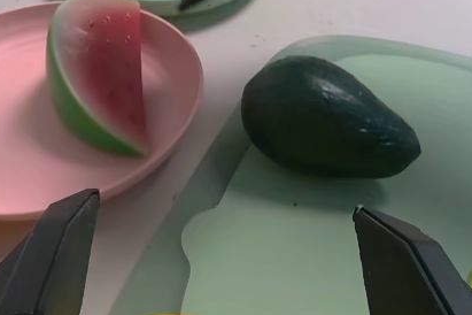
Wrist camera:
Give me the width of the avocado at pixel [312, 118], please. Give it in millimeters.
57
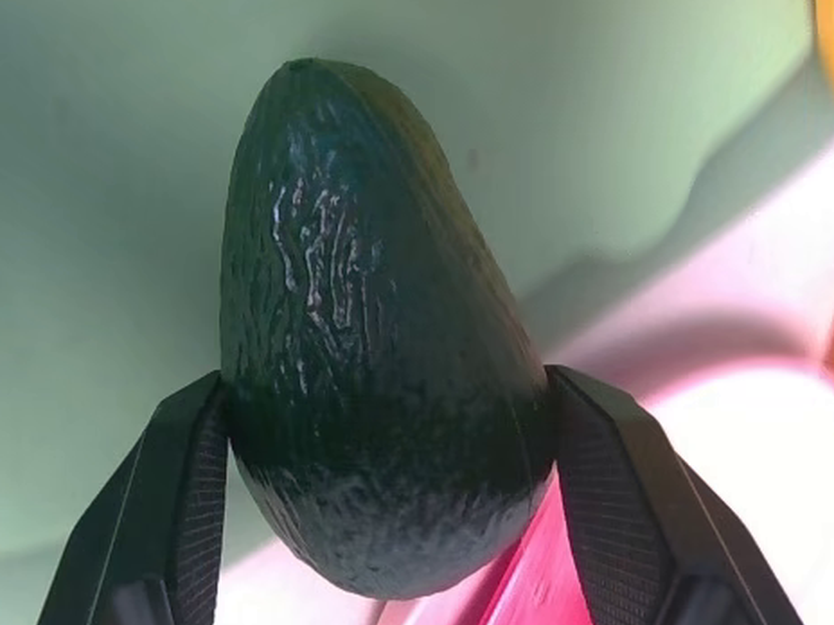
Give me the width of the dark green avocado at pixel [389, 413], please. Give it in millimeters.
46
